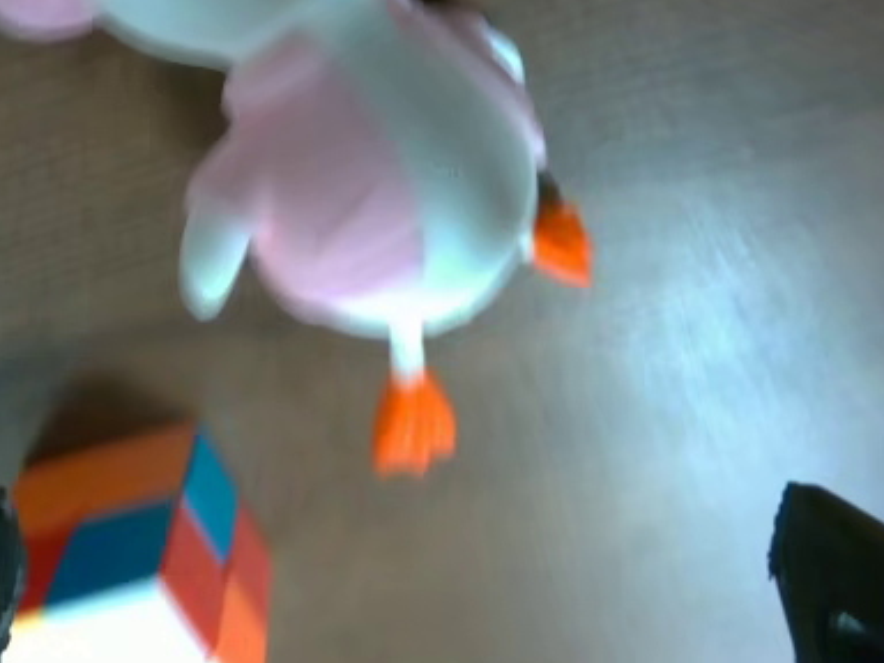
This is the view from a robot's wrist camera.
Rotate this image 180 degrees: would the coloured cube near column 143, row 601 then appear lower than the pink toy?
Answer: no
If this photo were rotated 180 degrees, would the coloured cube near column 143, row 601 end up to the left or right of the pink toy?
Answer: right
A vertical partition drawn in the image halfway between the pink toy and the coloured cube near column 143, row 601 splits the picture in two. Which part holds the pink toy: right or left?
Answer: right
